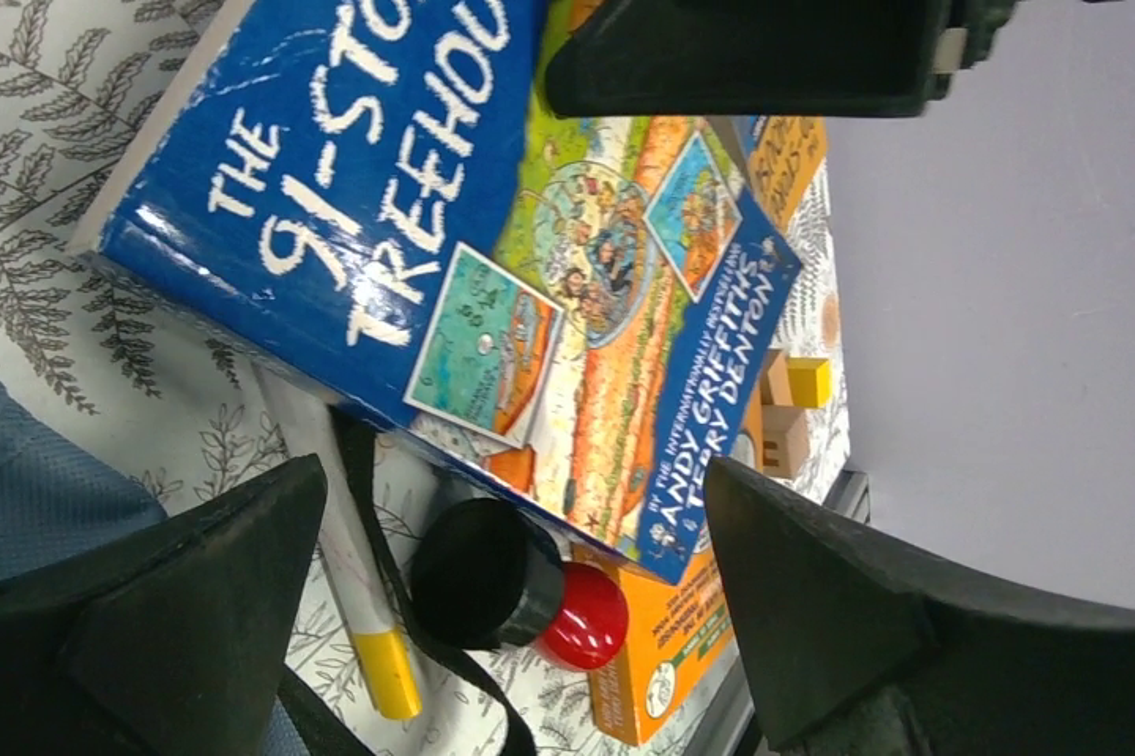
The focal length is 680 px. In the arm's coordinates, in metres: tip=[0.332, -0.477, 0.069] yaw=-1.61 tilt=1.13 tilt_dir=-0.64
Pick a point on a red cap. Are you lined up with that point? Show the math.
Red cap: at (587, 618)
Where the gripper would land if lowered straight down: (464, 464)
Error right in the image ≈ 0.068 m
Error up in the image ≈ -0.058 m
Image right, in the arm's axes = (cos(yaw), sin(yaw)) = (cos(-1.61), sin(-1.61)) = (-0.039, -0.999)
Image up, in the arm's axes = (-sin(yaw), cos(yaw)) = (0.999, -0.039)
Move = error right × image right + error up × image up = 0.068 × (-0.039, -0.999) + (-0.058) × (0.999, -0.039) = (-0.061, -0.066) m
Goal = tip + move = (0.332, -0.477) + (-0.061, -0.066) = (0.271, -0.543) m
Distance to move = √((-0.061)² + (-0.066)²) = 0.090 m
Lined up (within 0.02 m)? 0.090 ≥ 0.02, so no
